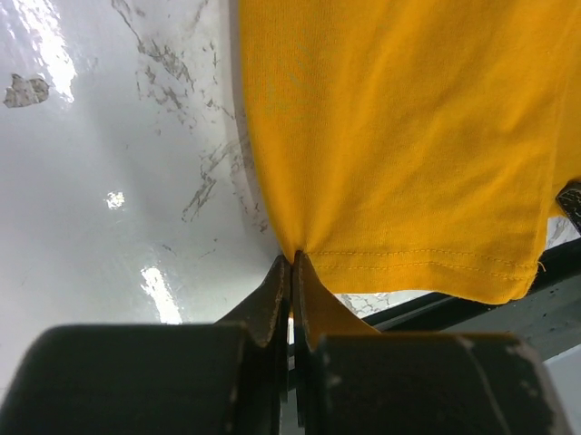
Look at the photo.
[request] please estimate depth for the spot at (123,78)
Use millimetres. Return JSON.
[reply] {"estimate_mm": 95}
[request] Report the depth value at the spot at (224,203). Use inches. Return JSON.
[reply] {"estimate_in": 5.0}
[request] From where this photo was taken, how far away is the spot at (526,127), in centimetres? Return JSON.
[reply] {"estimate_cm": 15.6}
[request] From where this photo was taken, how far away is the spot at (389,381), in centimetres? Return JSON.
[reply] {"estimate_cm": 3.1}
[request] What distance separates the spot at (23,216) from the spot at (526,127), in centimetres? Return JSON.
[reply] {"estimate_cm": 19.5}
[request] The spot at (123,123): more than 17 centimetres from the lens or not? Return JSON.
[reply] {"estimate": false}
